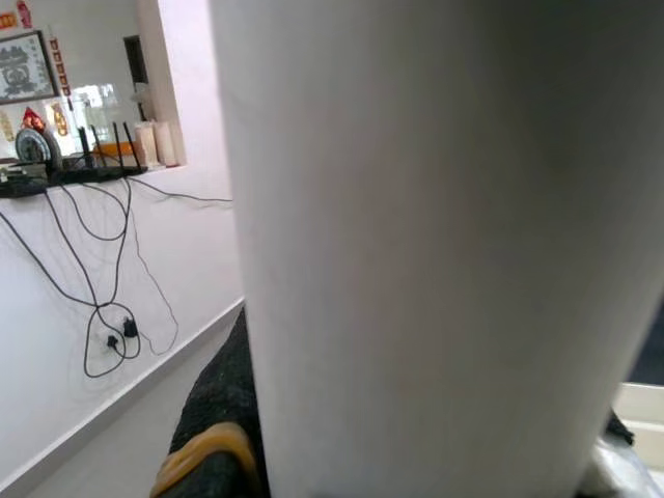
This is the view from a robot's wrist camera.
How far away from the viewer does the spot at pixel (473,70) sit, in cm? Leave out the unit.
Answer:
4.6
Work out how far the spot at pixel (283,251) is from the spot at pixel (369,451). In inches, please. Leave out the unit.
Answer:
1.2
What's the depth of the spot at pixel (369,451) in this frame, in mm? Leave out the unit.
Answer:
61
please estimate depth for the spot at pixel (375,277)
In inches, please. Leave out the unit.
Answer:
2.1
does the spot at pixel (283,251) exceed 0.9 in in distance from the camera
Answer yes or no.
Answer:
Yes
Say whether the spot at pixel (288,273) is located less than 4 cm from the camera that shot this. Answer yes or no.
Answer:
No
